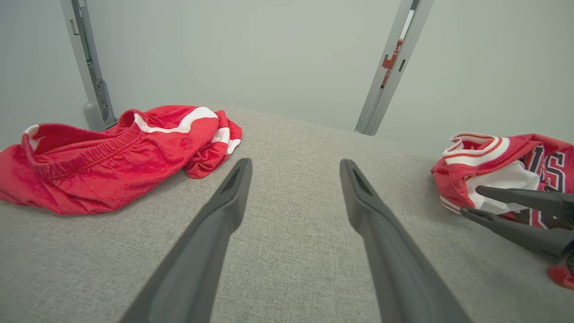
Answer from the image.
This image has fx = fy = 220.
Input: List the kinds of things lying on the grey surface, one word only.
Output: Clothes
Input: How far into the scene is the jersey located at x=489, y=157, counting from the camera? In cm, please. Format: JSON
Output: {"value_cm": 24}
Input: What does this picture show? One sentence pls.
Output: A gripper's view of a grey work surface with crumpled red and white clothing on either side and another gripper at the right edge.
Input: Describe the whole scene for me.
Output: Two open gripper fingers reach over a grey textured surface with nothing between them. A red and white garment lies crumpled on the left, and another red one with white and black markings is on the right, where a second dark gripper reaches in. Behind them is a pale wall with metal rails.
Input: Order the point at x=194, y=54 and the point at x=88, y=221 by distance to the camera: which is closest? Format: JSON
Output: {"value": "point at x=88, y=221"}
